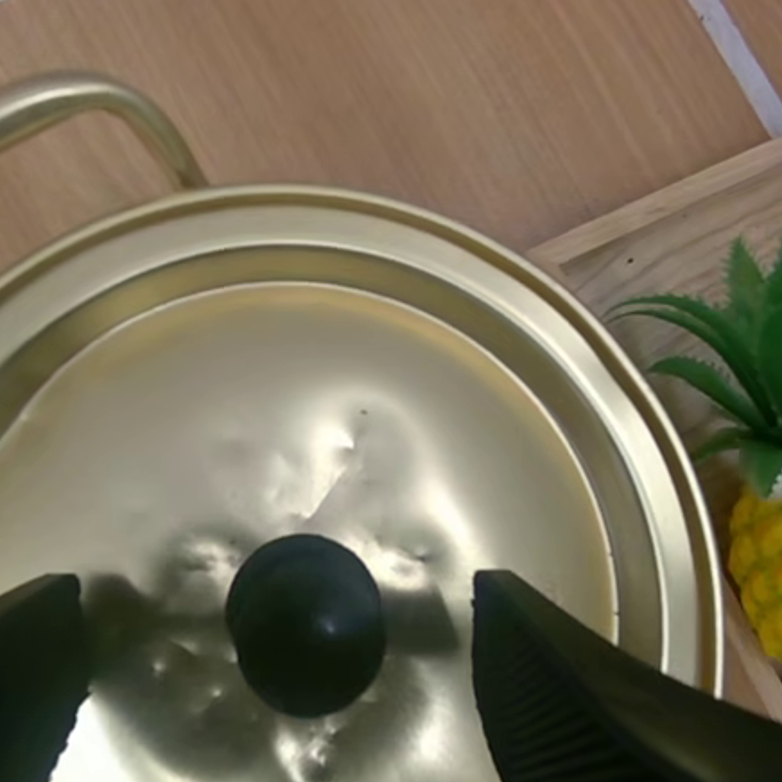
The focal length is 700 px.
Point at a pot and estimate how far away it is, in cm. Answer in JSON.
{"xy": [221, 372], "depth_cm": 13.8}
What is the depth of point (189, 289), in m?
0.140
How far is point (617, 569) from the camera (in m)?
0.144
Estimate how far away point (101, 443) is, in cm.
13.4
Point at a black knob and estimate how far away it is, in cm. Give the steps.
Position in the image: (305, 607)
Opposite edges: (282, 539), (333, 711)
Apparent span = √((333 − 282)² + (711 − 539)²) = 179 px
Actual span ≈ 3.1 cm
Distance = focal length × actual span ÷ apparent span = 700 × 3.1 ÷ 179 = 12.1 cm
